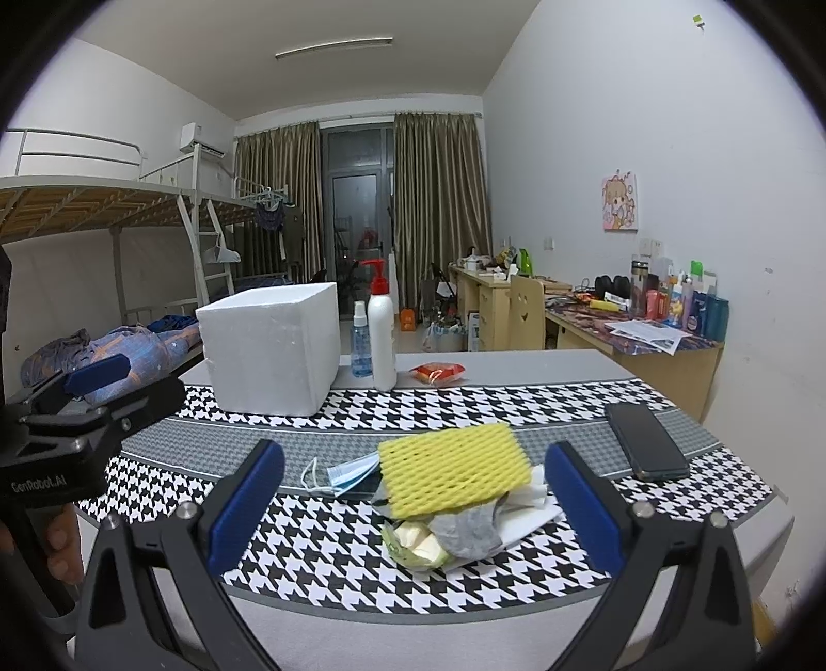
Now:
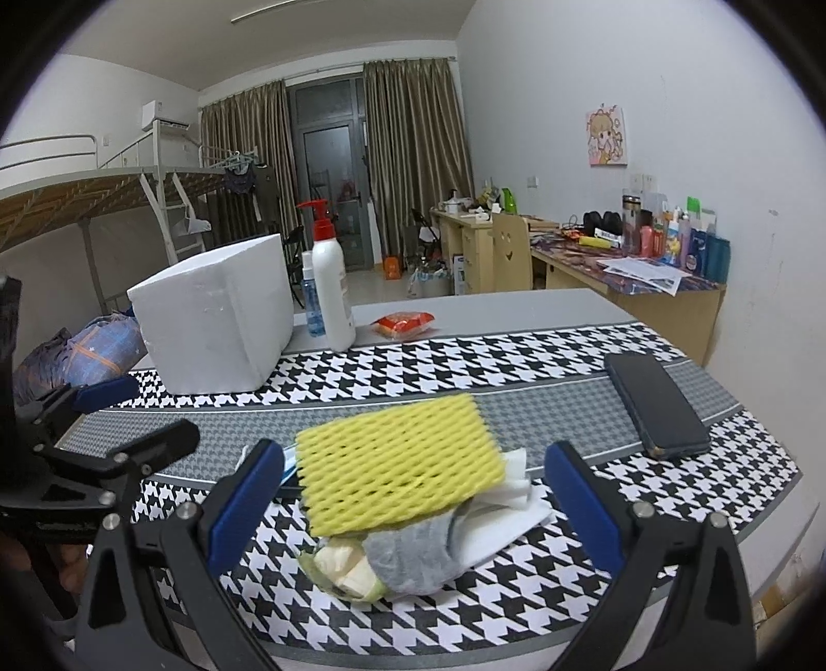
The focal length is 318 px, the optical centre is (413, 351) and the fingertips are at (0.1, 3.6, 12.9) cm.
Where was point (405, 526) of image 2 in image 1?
[462, 511]
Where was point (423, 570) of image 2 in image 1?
[474, 542]
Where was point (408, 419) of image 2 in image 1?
[464, 437]
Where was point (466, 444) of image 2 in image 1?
[505, 455]
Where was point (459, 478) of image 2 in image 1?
[501, 477]
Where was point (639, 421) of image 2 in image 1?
[630, 453]
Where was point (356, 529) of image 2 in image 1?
[427, 511]
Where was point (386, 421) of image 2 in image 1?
[448, 438]
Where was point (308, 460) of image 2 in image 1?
[390, 462]
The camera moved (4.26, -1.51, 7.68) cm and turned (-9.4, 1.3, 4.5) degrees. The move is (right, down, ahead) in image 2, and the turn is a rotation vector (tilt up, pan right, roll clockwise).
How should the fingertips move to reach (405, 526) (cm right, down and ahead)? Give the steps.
In image 1: (462, 511)
Lens distortion: noticeable, but triangulation still works here
Corrected for the turn = (462, 511) rotated by (9.4, -1.3, -4.5) degrees = (461, 446)
Parallax in y = 446 - 526 = -80 px
Pixels from centre = 446 - 351 = 95 px
Depth = (focal length * move down - pixels from centre * move ahead) / parallax = (318 * (-1.51) - 95 * 7.68) / (-80) = (-480.18 - 729.6) / (-80) = -1209.78 / (-80) = 15.1 cm
Right of the camera ~ -0.4 cm
Down from the camera ~ 9.3 cm
From the fingertips = (right, down, depth) - fingertips = (-0.4, 9.3, 15.1) - (0.1, 3.6, 12.9) = (-0.5, 5.7, 2.2) cm
Between the fingers? no
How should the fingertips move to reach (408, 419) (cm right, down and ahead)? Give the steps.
In image 1: (464, 437)
Lens distortion: small
Corrected for the turn = (464, 437) rotated by (9.4, -1.3, -4.5) degrees = (460, 379)
Parallax in x = 460 - 408 = 52 px
Pixels from centre = 460 - 413 = 47 px
Depth = (focal length * move right - pixels from centre * move ahead) / parallax = (318 * 4.26 - 47 * 7.68) / 52 = (1354.68 - 360.96) / 52 = 993.72 / 52 = 19.1 cm
Right of the camera = (x - centre x) * depth / focal length = (408 - 413) * 19.1 / 318 = -0.3 cm
Down from the camera = (y - centre y) * depth / focal length = (419 - 351) * 19.1 / 318 = 4.1 cm
From the fingertips = (right, down, depth) - fingertips = (-0.3, 4.1, 19.1) - (0.1, 3.6, 12.9) = (-0.4, 0.5, 6.2) cm
Between the fingers? no
